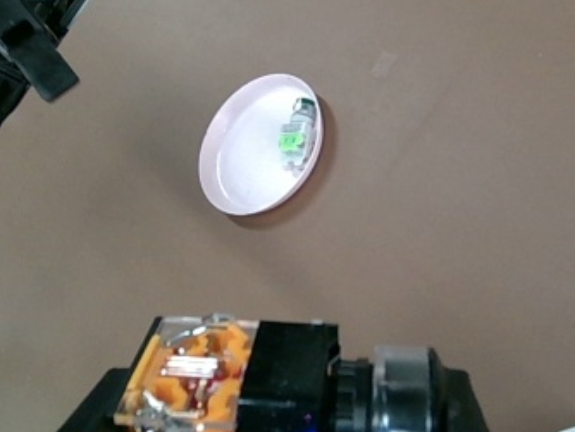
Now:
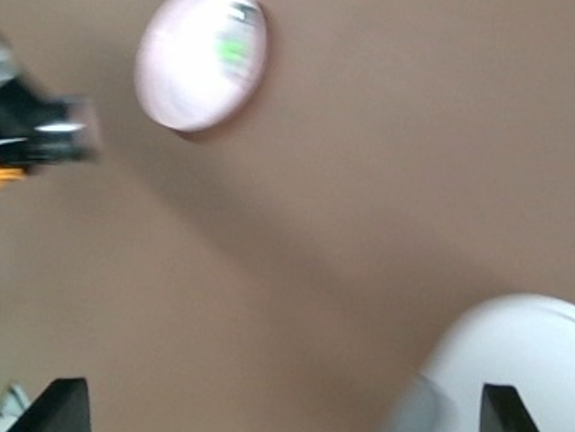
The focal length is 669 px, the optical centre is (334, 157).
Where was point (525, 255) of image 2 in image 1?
out of view
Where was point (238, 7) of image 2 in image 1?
[301, 101]
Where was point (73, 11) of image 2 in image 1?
[137, 91]
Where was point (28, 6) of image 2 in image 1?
[93, 82]
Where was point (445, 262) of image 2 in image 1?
[498, 373]
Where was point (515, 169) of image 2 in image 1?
out of view
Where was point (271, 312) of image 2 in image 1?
hidden
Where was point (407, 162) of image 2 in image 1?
[463, 268]
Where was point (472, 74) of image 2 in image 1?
[533, 186]
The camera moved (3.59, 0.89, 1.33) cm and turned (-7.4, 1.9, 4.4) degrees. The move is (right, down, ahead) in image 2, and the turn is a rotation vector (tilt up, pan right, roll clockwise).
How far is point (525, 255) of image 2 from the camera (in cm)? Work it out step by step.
In image 1: out of view, so can't triangulate
Depth by eye ≈ 54.1 cm
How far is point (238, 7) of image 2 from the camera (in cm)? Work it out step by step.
In image 1: (301, 101)
Lens distortion: small
Without the rotation = (301, 101) rotated by (7.4, -1.9, -4.4) degrees = (270, 16)
Disparity in x = 270 − 238 = 32 px
Pixels from centre = 270 − 334 = -64 px
Depth = (focal length × move right − pixels from centre × move ahead) / disparity = (669 × 3.59 − (-64) × 1.33) / 32 = (2401.71 − (-85.12)) / 32 = 2486.83 / 32 = 77.7 cm
